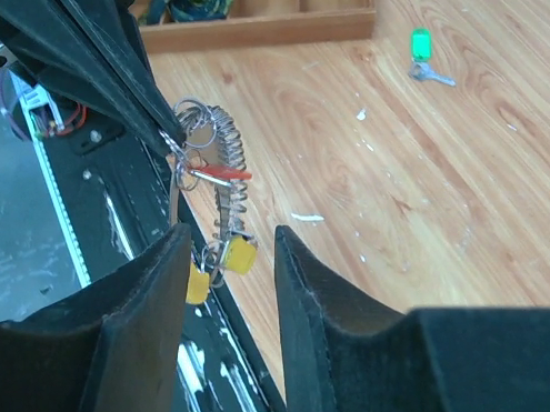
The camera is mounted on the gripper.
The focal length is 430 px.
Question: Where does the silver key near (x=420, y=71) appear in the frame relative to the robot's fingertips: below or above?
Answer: The silver key near (x=420, y=71) appears above the robot's fingertips in the frame.

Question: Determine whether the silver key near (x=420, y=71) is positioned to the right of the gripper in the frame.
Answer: Yes

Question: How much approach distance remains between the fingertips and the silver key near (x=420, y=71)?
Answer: Still 13.5 inches.

